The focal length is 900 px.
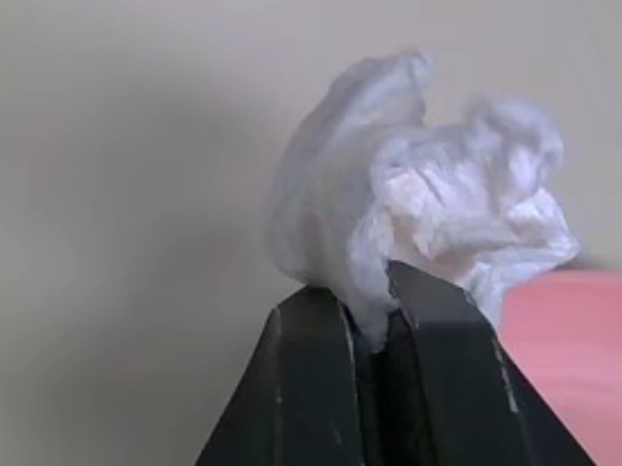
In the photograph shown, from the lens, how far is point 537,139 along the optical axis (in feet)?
0.358

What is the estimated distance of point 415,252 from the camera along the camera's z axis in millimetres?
101

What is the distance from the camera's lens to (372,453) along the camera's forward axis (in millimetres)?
68

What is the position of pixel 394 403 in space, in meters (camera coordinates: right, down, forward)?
(0.007, 0.014, 0.073)

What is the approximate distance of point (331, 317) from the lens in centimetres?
8.0

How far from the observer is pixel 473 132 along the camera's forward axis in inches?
4.12

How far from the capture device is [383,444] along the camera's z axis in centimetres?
7.4

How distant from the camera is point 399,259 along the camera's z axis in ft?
0.325

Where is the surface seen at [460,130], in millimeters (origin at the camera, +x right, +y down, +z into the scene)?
(17, -12, 105)

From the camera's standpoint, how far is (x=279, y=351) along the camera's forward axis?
0.074 m

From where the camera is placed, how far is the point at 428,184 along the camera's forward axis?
3.98 inches

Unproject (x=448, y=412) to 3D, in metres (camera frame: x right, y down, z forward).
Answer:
(0.010, 0.013, 0.067)
